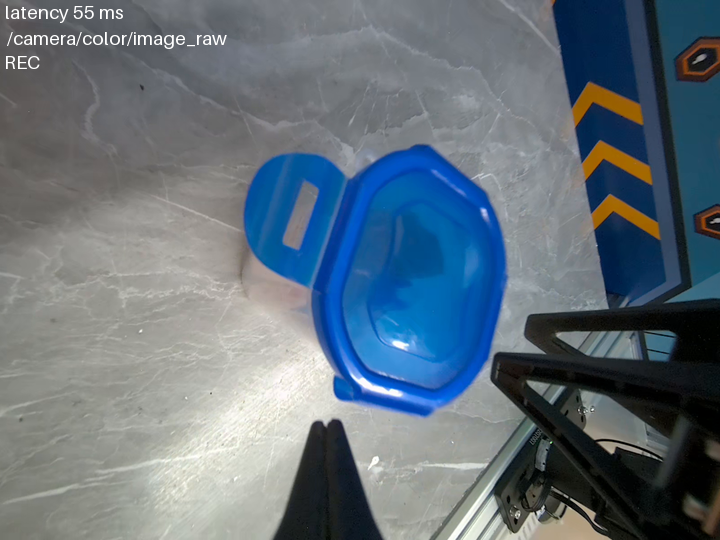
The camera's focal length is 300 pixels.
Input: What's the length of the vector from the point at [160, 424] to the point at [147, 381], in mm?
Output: 28mm
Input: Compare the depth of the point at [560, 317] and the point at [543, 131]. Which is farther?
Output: the point at [543, 131]
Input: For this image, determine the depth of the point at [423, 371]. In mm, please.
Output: 111mm
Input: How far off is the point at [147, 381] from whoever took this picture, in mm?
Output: 180mm
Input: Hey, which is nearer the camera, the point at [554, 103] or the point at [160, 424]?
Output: the point at [160, 424]
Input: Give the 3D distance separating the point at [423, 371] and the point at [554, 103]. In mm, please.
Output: 458mm
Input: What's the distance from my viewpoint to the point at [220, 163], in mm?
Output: 200mm
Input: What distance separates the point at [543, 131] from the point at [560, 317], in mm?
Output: 319mm
